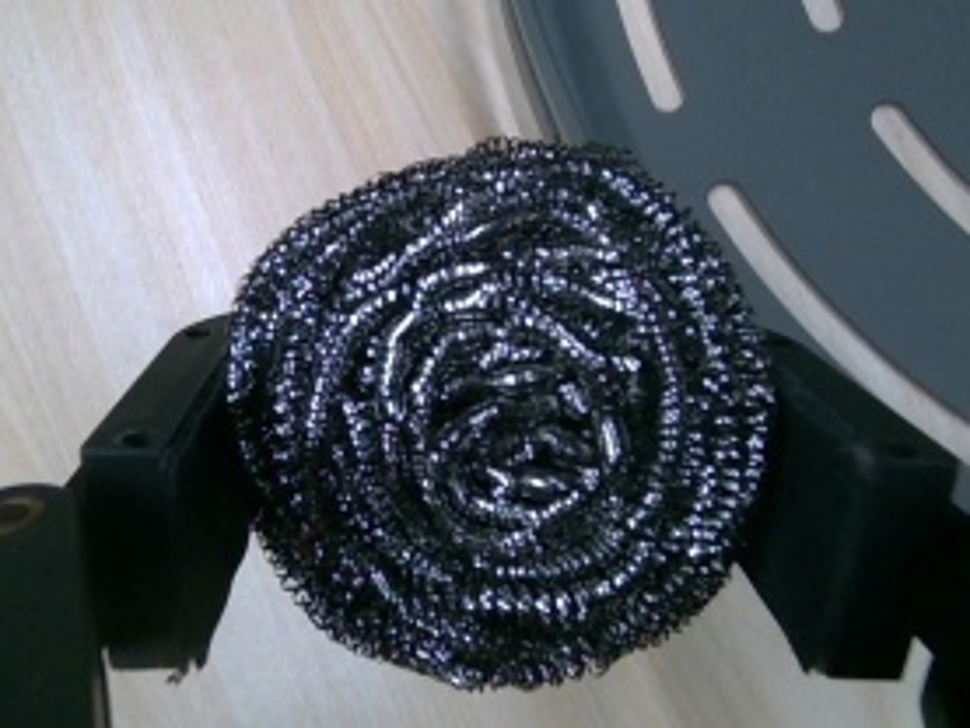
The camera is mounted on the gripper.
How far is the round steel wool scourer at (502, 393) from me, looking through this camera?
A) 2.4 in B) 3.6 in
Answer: A)
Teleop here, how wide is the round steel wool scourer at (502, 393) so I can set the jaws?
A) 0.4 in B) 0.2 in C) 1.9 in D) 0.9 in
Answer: C)
